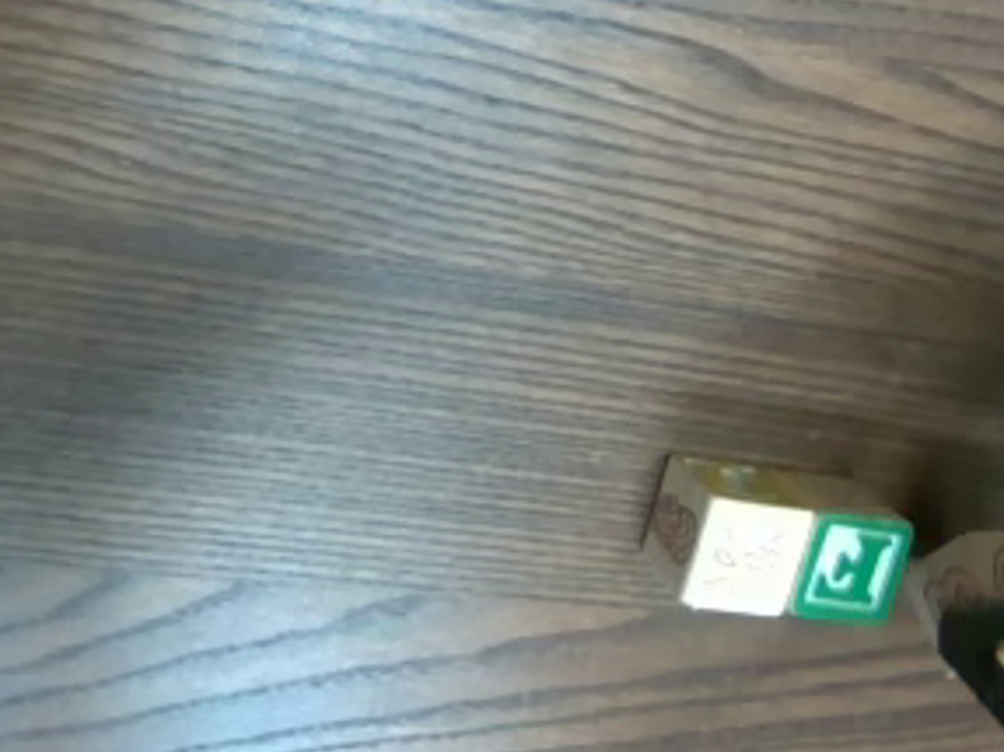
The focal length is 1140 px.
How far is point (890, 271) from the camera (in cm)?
31.5
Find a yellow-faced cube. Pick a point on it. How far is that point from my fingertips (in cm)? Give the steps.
Where the fingertips would meet: at (399, 645), depth ≈ 9.5 cm
Yellow-faced cube: at (774, 540), depth ≈ 29.1 cm
Forward = object depth - fingertip depth = 29.1 - 9.5 = 19.6 cm
Right of the fingertips ≈ 9.4 cm
Down from the fingertips ≈ 4.2 cm
Straight-line distance = sqrt(forward^2 + right^2 + down^2) = sqrt(19.6^2 + 9.4^2 + 4.2^2) = 22.1 cm
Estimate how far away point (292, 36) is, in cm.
26.9
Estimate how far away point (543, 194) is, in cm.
29.0
